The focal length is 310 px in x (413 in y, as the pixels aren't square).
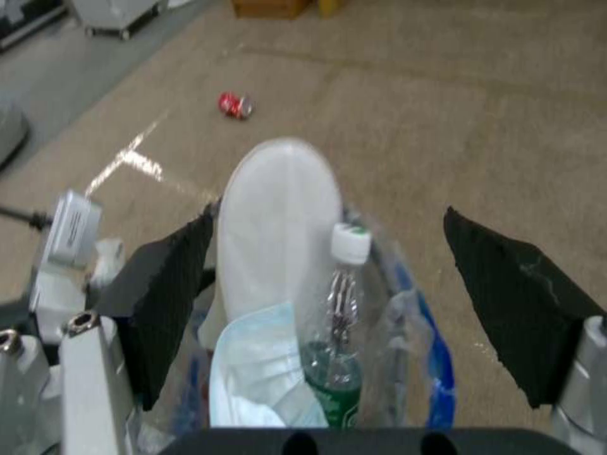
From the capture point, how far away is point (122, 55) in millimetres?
1813

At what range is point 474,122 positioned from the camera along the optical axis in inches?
32.37

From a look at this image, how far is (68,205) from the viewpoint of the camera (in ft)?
0.828

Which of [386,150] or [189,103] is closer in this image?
[386,150]

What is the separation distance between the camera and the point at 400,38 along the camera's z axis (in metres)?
1.144

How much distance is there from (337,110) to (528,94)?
1.726 feet

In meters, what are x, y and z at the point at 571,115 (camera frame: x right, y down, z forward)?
(0.653, -0.201, 0.759)

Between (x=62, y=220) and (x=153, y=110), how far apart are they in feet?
4.044

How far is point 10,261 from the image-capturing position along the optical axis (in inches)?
39.26

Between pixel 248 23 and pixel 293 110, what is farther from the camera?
pixel 248 23

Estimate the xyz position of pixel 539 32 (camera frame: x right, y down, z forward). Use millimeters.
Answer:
(729, -451, 964)

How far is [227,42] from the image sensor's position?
1536mm

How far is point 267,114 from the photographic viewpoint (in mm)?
1088

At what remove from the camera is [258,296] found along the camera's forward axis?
0.265 m

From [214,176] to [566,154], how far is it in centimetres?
91.9

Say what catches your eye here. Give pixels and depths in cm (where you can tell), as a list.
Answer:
- green-labelled clear bottle (334, 342)
- pale blue mask (253, 372)
- red can (236, 104): 111.0 cm

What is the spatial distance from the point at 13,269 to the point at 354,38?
52.24 inches

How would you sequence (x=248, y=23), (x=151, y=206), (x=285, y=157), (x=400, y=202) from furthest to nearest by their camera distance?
1. (x=248, y=23)
2. (x=151, y=206)
3. (x=400, y=202)
4. (x=285, y=157)
